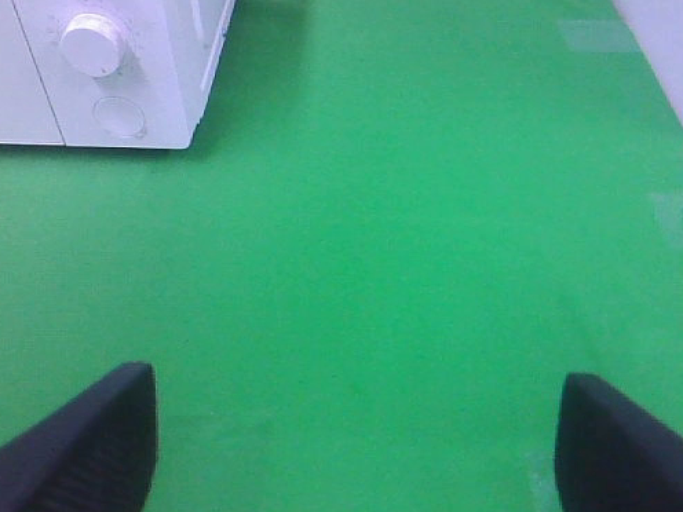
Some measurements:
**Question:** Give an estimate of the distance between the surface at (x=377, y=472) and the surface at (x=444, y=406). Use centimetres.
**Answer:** Approx. 5.5 cm.

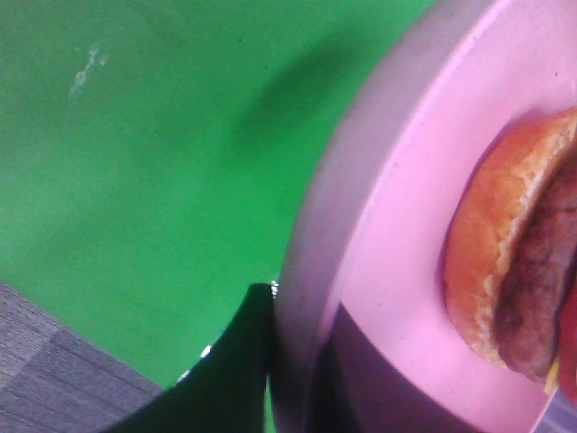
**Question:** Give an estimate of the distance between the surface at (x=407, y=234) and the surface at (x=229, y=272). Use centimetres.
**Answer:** Approx. 13.0 cm.

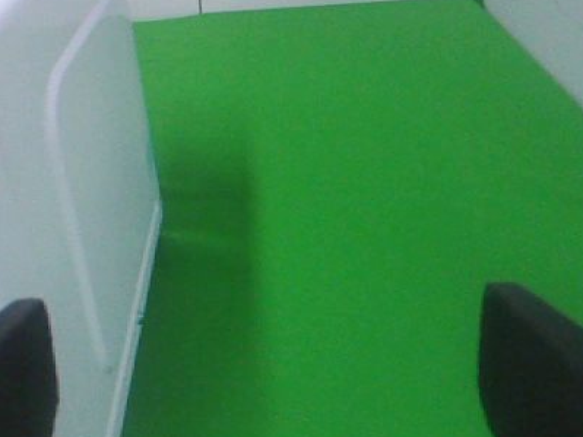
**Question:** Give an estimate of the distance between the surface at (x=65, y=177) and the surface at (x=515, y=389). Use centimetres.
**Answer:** Approx. 22.7 cm.

